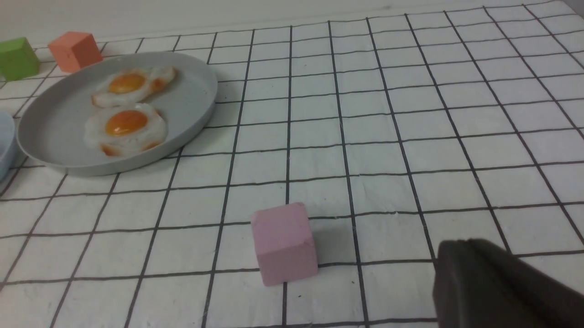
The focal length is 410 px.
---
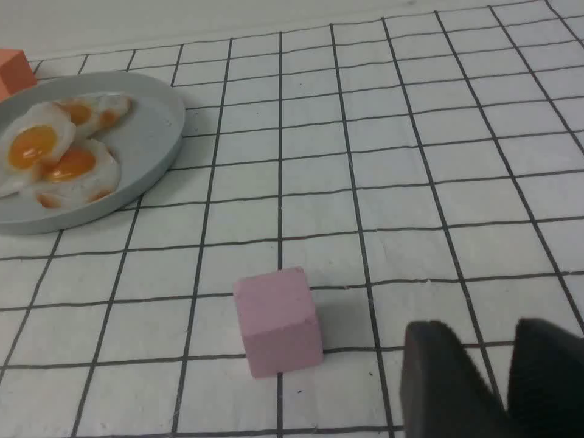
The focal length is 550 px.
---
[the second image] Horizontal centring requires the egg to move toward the right.
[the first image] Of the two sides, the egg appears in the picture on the left.
